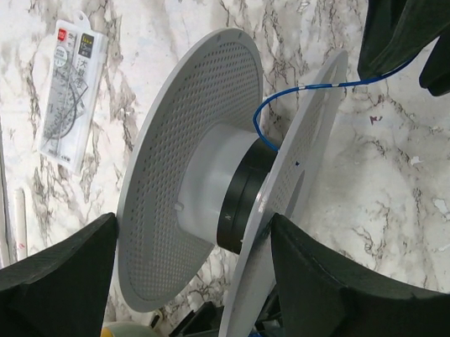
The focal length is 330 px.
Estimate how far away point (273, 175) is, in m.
0.125
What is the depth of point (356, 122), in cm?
28.1
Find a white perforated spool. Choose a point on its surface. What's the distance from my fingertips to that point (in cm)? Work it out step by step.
Where the fingertips would meet: at (192, 223), depth ≈ 14.9 cm
White perforated spool: at (213, 87), depth ≈ 18.5 cm
Forward = object depth - fingertip depth = 18.5 - 14.9 = 3.6 cm
Right of the fingertips ≈ 1.0 cm
Down from the fingertips ≈ -7.2 cm
Straight-line distance = √(forward² + right² + down²) = √(3.6² + 1.0² + (-7.2)²) = 8.1 cm
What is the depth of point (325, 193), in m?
0.302
